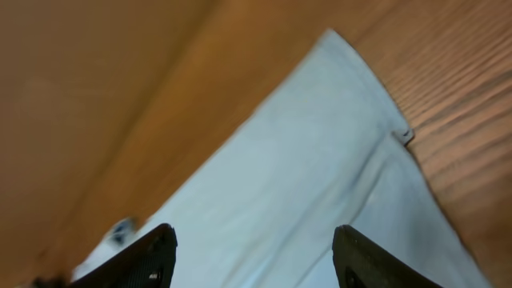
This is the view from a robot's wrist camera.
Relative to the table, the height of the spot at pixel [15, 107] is 13 centimeters.
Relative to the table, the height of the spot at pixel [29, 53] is 14 centimeters.
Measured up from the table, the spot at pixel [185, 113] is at 0 centimeters.
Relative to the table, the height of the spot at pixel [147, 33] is 4 centimeters.
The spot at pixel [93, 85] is 7 centimeters above the table.
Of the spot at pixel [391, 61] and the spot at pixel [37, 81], the spot at pixel [391, 61] is lower.
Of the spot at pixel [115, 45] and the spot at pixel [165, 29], the spot at pixel [165, 29] is lower.
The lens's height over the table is 20 centimeters.
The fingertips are 12 centimeters off the table.
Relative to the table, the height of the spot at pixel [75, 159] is 4 centimeters.
